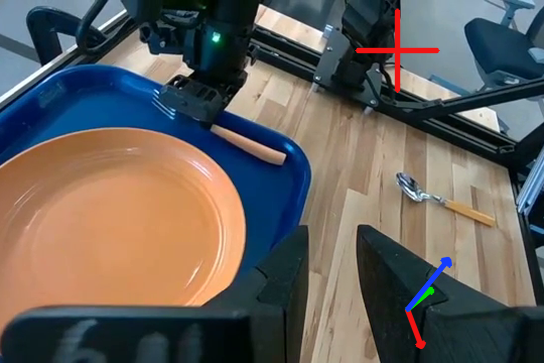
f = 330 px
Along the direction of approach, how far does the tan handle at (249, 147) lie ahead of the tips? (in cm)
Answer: approx. 35.7 cm
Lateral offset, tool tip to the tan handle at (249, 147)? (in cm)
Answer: left: 9.3 cm
